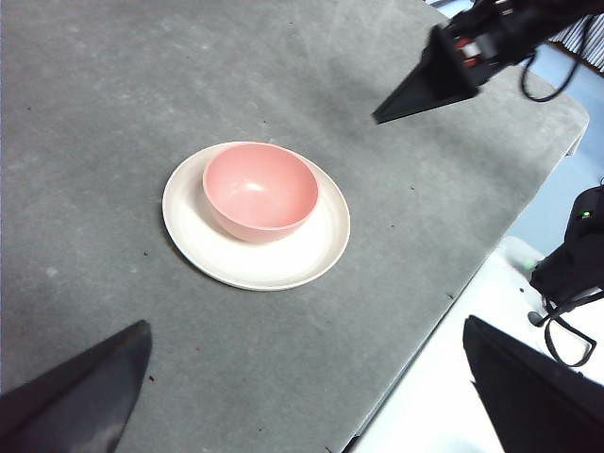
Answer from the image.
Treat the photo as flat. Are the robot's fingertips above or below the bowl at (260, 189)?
Below

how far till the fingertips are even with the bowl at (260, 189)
37.8 cm

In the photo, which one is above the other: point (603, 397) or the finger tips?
The finger tips

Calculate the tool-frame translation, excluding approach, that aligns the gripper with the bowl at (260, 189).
Left 5.8 cm, down 6.2 cm

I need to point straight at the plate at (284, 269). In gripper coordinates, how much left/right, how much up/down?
Left 2.7 cm, down 12.6 cm

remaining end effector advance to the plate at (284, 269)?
29.6 cm

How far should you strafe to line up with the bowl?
Left 5.8 cm

